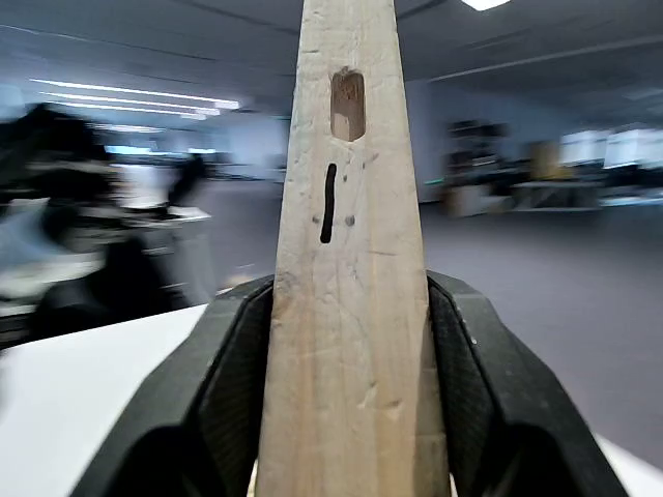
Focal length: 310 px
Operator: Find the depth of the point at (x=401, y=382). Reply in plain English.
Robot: Looks like 71 mm.
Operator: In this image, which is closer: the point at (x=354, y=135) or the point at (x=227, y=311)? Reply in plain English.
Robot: Closer: the point at (x=227, y=311)
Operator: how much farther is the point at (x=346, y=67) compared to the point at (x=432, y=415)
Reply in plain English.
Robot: Depth difference is 37 mm.
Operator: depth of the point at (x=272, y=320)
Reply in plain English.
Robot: It's about 79 mm away.
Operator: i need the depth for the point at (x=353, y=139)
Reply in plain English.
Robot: Around 100 mm.
